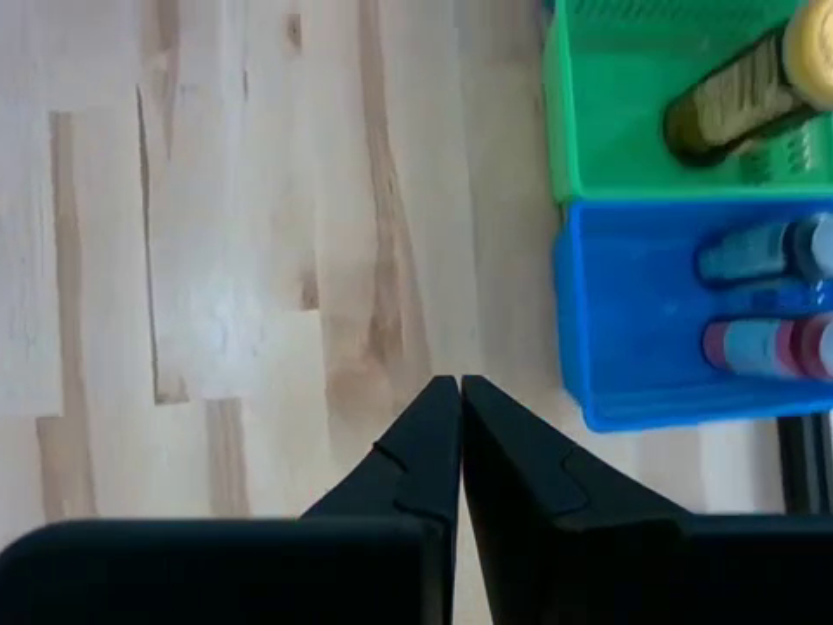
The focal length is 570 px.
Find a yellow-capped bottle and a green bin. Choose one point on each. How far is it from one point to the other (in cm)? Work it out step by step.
Yellow-capped bottle: pixel (823, 63), depth ~ 23.2 cm
Green bin: pixel (634, 49), depth ~ 32.9 cm
Gap across the image ~ 6.5 cm
Depth gap = 32.9 - 23.2 = 9.7 cm
Total distance = sqrt(gap across the image**2 + depth gap**2) = sqrt(6.5**2 + 9.7**2) = 11.7 cm
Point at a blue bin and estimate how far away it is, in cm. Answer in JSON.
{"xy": [637, 306], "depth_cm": 33.2}
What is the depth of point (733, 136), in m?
0.29
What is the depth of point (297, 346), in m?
0.30
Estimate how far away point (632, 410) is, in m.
0.29
